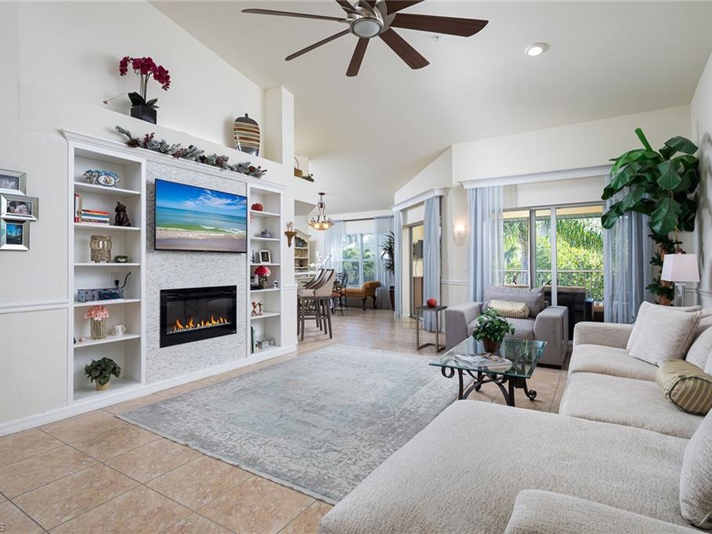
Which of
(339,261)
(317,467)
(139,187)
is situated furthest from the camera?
(339,261)

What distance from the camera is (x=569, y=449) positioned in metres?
1.45

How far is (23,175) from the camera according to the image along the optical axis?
279cm

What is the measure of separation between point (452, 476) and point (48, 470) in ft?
7.69

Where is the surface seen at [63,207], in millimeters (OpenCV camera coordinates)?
(-2308, -465, 3016)

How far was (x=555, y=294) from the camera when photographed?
18.8ft

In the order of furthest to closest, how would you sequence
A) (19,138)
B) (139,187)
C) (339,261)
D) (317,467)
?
(339,261), (139,187), (19,138), (317,467)

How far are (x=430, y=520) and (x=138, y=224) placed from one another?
11.6ft

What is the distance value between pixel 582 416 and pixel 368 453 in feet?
3.96

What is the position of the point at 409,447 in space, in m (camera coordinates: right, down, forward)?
(0.20, 0.69, 1.48)

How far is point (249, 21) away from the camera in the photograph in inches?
155

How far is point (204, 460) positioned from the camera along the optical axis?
2.32 m

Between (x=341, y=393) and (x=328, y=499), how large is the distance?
157 cm

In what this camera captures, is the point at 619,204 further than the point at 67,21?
Yes

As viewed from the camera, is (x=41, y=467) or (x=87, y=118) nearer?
(x=41, y=467)

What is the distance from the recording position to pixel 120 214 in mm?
3518

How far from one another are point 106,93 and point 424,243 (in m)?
5.19

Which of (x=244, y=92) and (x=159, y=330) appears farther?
(x=244, y=92)

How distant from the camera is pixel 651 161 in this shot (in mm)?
4129

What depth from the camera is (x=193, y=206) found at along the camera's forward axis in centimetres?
398

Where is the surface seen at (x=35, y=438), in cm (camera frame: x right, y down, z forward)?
(-219, 118, 262)

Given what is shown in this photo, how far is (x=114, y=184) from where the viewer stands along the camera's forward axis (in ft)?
11.3

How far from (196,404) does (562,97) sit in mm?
5169
